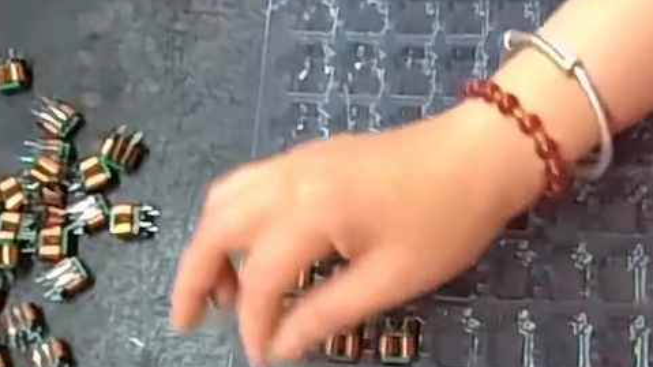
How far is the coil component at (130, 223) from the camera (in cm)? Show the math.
Opposite edges: (108, 221), (158, 221)
Real size: about 2.3 cm
Apparent size = 158 - 108 = 50 px
Focal length: about 780 px
Depth = focal length * real size / apparent size = 780 * 2.3 / 50 = 35.9 cm
